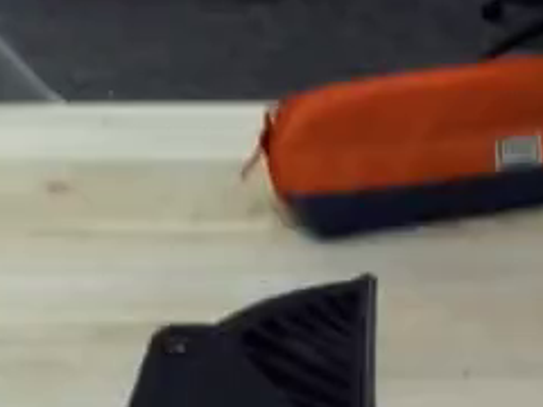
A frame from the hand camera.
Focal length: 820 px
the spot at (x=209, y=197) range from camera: 637mm.
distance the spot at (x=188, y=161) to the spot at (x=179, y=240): 101mm.
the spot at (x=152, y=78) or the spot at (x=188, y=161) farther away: The spot at (x=152, y=78).
